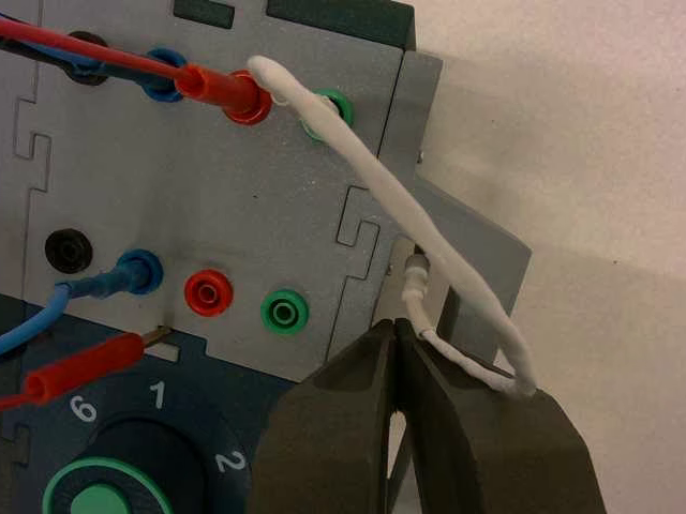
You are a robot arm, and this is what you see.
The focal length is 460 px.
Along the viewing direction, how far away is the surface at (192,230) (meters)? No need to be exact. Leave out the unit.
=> 0.13
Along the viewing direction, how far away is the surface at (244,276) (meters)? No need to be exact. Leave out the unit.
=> 0.13
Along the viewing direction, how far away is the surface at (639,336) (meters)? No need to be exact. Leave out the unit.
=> 0.14
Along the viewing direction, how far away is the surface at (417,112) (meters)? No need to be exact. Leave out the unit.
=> 0.12
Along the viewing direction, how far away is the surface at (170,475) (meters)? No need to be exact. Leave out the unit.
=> 0.14
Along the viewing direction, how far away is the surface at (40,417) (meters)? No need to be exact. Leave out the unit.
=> 0.16
